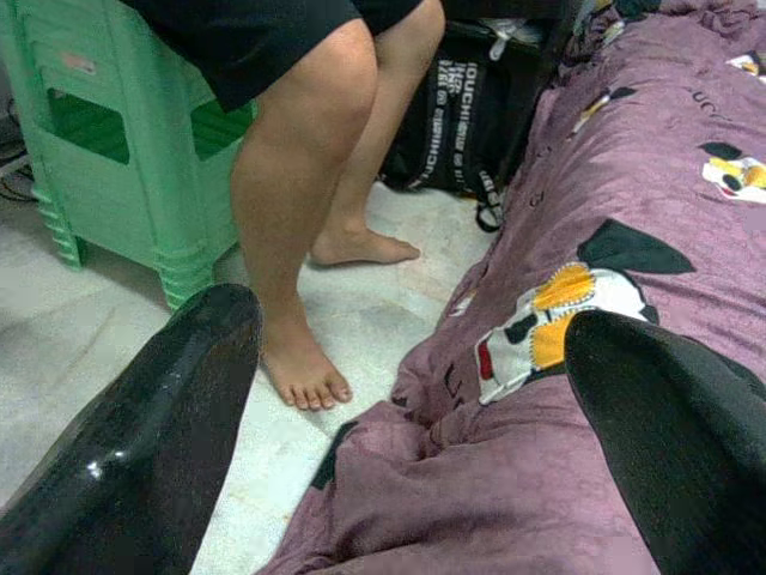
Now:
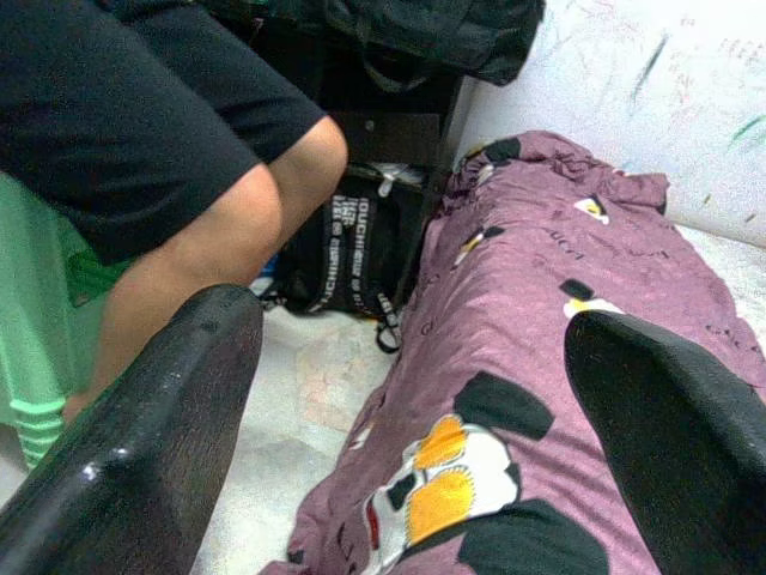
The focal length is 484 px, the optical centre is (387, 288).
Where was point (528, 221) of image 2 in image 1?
[666, 80]
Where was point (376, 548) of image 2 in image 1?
[490, 377]
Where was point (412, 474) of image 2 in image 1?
[532, 315]
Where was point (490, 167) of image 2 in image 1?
[620, 23]
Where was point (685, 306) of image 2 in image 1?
out of view
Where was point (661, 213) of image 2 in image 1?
out of view
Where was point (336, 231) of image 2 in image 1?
[441, 101]
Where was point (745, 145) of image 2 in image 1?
out of view
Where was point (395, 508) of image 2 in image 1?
[515, 342]
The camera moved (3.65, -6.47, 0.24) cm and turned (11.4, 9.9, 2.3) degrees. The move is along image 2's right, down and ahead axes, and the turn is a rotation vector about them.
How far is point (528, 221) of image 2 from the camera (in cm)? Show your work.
Match in image 1: (666, 80)
Lens distortion: small
With the camera's turn undone = (666, 80) rotated by (-11.4, -9.9, -2.3) degrees = (545, 189)
Shift in y = 189 - 221 = -32 px
Pixels from centre = 189 - 288 = -99 px
Depth = (focal length * move down - pixels from centre * move ahead) / shift = (484 * (-6.47) - (-99) * 0.24) / (-32) = (-3131.48 - (-23.76)) / (-32) = -3107.72 / (-32) = 97.1 cm
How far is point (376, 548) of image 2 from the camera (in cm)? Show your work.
Match in image 1: (490, 377)
Lens distortion: small
With the camera's turn undone = (490, 377) rotated by (-11.4, -9.9, -2.3) degrees = (414, 476)
Shift in y = 476 - 548 = -72 px
Pixels from centre = 476 - 288 = 188 px
Depth = (focal length * move down - pixels from centre * move ahead) / shift = (484 * (-6.47) - 188 * 0.24) / (-72) = (-3131.48 - 45.12) / (-72) = -3176.6 / (-72) = 44.1 cm
